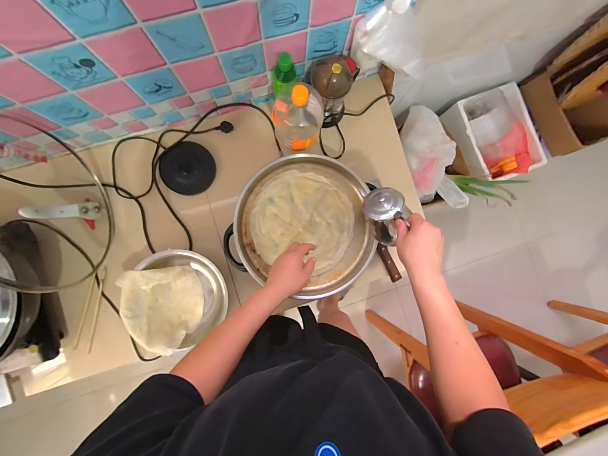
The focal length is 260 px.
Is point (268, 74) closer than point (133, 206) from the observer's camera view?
Yes

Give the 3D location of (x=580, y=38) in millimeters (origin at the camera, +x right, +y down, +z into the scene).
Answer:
(1003, -688, 927)

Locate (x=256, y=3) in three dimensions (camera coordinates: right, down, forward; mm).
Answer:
(-82, -390, 443)

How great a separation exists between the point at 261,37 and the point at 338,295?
3.656 feet

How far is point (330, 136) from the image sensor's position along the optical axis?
773mm

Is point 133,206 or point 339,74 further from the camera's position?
point 133,206

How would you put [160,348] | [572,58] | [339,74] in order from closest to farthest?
[339,74] → [160,348] → [572,58]

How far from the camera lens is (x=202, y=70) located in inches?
22.04

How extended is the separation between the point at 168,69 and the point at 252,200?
1.079 feet

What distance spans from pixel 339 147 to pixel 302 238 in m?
0.321

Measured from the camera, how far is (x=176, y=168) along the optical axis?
72.0 cm

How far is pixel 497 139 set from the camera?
1.198 metres

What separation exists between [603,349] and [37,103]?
6.918 feet

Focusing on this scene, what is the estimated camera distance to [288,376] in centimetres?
29.4

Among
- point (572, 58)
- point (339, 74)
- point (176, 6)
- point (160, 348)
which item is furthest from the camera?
point (572, 58)

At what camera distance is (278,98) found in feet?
1.951

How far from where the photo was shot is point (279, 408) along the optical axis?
246mm

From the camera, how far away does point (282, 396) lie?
261 mm

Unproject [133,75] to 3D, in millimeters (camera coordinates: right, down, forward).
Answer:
(-344, -307, 515)

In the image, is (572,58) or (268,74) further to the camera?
(572,58)

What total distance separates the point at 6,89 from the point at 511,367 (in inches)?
63.92

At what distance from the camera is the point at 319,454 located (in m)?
0.224

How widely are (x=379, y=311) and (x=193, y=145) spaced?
1.182 metres
